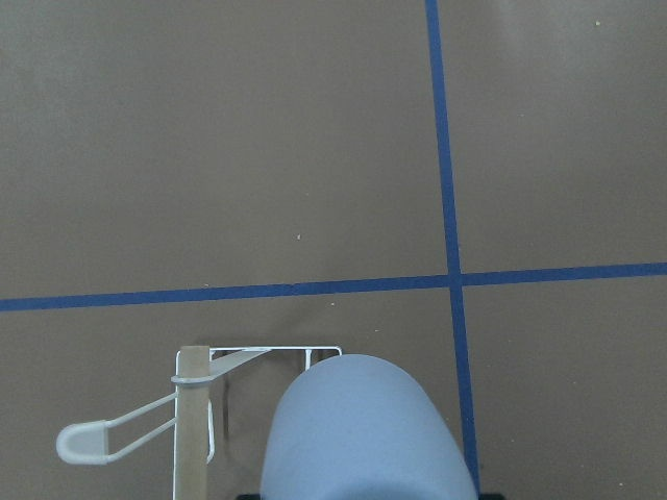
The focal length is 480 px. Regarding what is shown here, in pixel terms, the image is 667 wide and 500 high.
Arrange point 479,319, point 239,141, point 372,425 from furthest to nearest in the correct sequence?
1. point 239,141
2. point 479,319
3. point 372,425

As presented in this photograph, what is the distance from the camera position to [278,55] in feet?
1.401

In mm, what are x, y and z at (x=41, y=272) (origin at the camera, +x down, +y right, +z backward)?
(18, -254, -419)

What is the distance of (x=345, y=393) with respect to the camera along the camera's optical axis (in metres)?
0.153

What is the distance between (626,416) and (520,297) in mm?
120

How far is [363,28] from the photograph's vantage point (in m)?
0.425

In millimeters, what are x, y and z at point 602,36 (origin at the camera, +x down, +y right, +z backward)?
(-183, 229, -410)

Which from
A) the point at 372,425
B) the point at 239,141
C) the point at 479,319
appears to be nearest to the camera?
the point at 372,425

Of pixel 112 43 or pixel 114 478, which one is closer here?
pixel 114 478

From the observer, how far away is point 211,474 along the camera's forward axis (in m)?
0.388

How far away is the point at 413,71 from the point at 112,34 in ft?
0.902

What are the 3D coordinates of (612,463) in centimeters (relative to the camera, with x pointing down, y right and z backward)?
(16.2, 21.4, -37.0)

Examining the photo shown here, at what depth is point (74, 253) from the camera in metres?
0.419

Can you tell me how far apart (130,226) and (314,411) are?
0.327 metres

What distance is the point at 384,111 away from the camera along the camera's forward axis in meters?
0.415

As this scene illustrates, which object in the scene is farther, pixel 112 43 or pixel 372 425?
pixel 112 43

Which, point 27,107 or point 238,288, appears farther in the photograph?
point 27,107

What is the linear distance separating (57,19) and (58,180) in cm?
15.4

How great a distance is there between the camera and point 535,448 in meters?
0.375

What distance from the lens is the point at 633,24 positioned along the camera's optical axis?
40.9cm

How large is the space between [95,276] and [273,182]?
173 mm

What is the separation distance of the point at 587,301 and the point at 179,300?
0.332 m

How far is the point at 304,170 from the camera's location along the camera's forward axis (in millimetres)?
414
